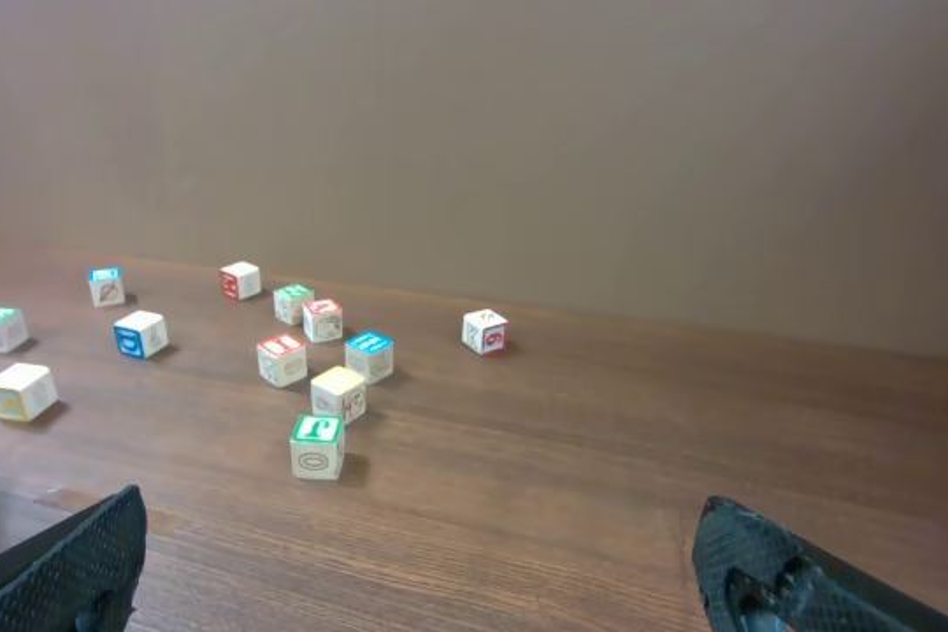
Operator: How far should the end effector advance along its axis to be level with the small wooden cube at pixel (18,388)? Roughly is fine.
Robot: 27 cm.
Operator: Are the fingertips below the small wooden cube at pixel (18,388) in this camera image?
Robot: Yes.
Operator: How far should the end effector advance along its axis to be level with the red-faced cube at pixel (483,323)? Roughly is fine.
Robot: 40 cm.
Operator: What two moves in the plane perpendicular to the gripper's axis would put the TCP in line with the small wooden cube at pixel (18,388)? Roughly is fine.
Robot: 29 cm left, 14 cm down.
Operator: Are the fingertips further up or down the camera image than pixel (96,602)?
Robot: Up.
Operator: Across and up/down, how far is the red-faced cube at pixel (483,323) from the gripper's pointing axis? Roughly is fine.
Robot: 5 cm right, 15 cm down.
